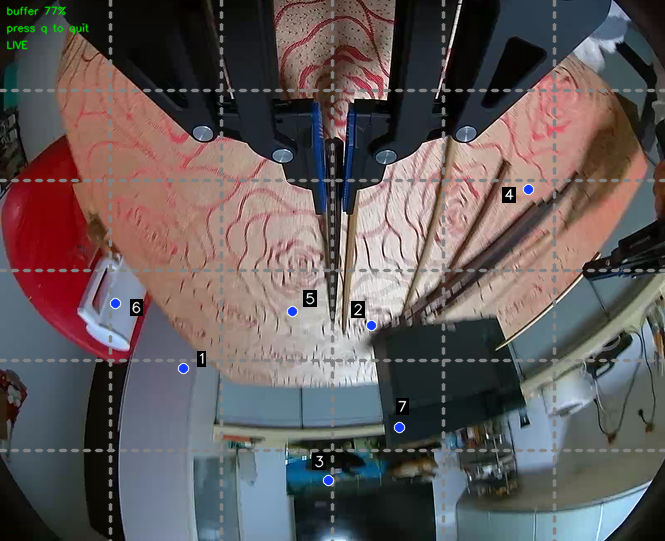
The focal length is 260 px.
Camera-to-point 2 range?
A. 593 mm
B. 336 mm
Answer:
B
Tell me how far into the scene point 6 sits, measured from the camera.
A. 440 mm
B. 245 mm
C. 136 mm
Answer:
A
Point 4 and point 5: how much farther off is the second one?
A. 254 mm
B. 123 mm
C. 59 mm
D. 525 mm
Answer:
B
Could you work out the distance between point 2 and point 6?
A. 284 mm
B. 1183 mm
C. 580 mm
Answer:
C
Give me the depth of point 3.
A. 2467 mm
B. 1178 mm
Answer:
B
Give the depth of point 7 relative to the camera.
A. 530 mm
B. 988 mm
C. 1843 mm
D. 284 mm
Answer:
D
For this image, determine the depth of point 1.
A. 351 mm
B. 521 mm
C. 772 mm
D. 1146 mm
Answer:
C
